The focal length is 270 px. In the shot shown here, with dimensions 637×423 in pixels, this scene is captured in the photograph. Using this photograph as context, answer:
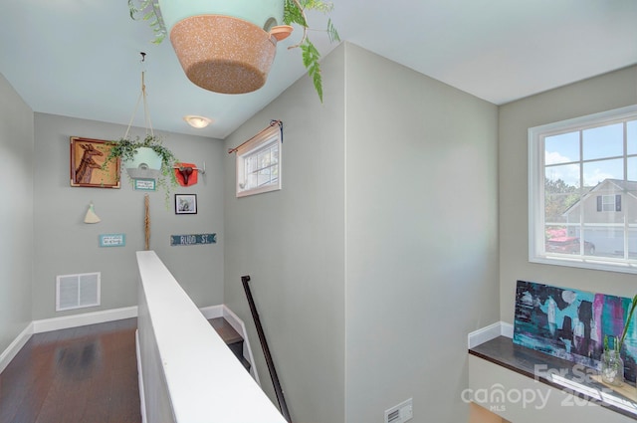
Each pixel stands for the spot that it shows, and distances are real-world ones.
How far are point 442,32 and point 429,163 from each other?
0.86 metres

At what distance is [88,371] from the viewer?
2.32 meters

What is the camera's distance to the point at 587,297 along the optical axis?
213 cm

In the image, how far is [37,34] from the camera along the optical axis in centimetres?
166

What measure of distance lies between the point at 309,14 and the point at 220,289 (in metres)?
3.52

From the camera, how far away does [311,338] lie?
6.59ft

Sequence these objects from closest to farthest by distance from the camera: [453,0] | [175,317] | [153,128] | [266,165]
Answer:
[175,317] < [453,0] < [266,165] < [153,128]

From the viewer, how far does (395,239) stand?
6.25 ft

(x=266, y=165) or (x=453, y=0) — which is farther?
(x=266, y=165)

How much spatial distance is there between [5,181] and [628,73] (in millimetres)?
4826

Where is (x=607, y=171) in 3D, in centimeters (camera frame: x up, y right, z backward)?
(31, 222, -210)

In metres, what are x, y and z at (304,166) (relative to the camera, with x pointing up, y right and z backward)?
(0.34, -0.11, -2.10)

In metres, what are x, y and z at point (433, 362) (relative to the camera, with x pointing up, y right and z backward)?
(-1.16, 0.88, -2.10)

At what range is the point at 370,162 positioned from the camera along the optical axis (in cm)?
179

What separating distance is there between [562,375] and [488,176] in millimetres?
1650

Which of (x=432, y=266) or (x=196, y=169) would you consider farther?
(x=196, y=169)

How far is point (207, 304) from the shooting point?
3.78 metres

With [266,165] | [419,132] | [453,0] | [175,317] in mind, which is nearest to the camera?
[175,317]

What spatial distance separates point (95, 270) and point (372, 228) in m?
3.31

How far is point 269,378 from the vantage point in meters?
2.56

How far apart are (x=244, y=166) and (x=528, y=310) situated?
129 inches

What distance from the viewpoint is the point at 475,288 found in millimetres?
2428
